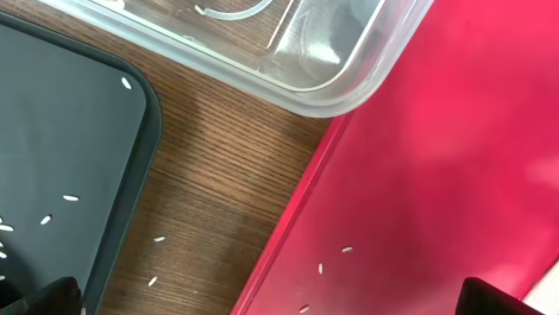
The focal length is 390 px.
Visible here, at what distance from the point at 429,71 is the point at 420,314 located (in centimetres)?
16.6

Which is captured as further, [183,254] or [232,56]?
[183,254]

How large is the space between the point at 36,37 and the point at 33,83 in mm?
21

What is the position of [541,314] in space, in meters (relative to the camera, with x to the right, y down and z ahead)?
(0.050, 0.030, 0.074)

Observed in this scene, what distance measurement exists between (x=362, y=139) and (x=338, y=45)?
0.054 m

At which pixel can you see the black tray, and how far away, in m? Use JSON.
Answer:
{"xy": [48, 114], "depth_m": 0.180}

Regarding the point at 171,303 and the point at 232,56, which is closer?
the point at 232,56

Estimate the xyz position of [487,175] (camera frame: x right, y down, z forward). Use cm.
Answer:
(13.2, 1.1, 24.6)

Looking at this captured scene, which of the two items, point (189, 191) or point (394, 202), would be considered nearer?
point (189, 191)

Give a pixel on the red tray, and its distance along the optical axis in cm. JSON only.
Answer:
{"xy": [487, 125], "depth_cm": 23.5}

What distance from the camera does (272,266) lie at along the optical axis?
23.2 cm

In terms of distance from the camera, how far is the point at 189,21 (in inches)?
7.19

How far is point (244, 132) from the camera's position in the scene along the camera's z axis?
0.207 meters

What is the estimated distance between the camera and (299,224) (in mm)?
227

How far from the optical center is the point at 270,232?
22.8 cm

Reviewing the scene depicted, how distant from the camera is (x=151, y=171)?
20.1 centimetres

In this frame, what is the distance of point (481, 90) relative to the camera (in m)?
0.228

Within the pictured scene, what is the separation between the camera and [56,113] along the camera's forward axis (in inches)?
7.13

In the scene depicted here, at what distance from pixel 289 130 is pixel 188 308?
124 millimetres
